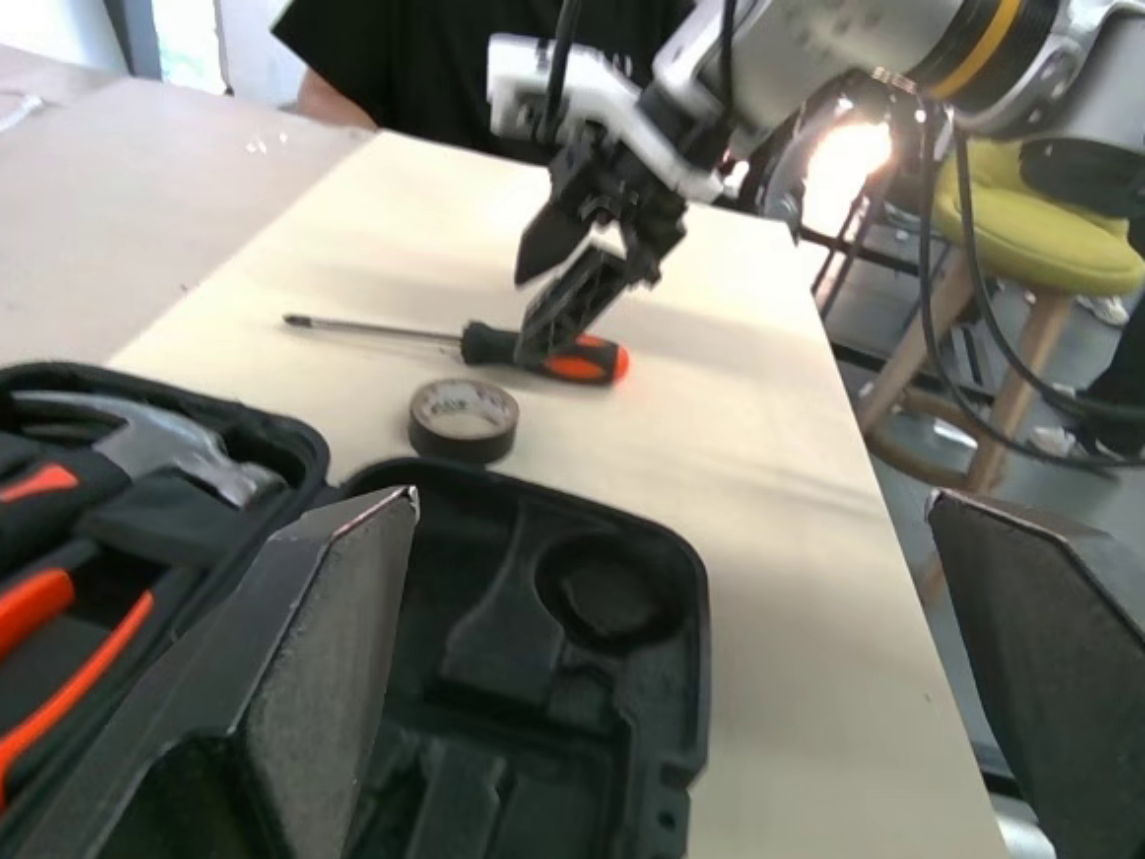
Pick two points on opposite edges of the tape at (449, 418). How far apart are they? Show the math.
True size ~ 4.5 cm
Endpoints: (411, 412), (514, 428)
Apparent size = sqrt((514 - 411)**2 + (428 - 412)**2) = 104 px
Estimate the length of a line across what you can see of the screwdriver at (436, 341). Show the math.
True size ~ 17.7 cm
Endpoints: (285, 323), (628, 365)
Apparent size = sqrt((628 - 285)**2 + (365 - 323)**2) = 346 px
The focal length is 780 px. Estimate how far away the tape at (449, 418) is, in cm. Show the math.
Distance = focal length * true size / apparent size = 780 * 4.5 / 104 = 33.8 cm
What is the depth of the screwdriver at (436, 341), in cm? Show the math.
Distance = focal length * true size / apparent size = 780 * 17.7 / 346 = 39.9 cm
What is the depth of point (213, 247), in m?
0.461
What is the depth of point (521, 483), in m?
0.308
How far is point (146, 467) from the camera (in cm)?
27.8
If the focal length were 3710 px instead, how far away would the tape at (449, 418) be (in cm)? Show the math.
Distance = focal length * true size / apparent size = 3710 * 4.5 / 104 = 160.5 cm
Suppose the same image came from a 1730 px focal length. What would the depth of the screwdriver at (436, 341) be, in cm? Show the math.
Distance = focal length * true size / apparent size = 1730 * 17.7 / 346 = 88.5 cm
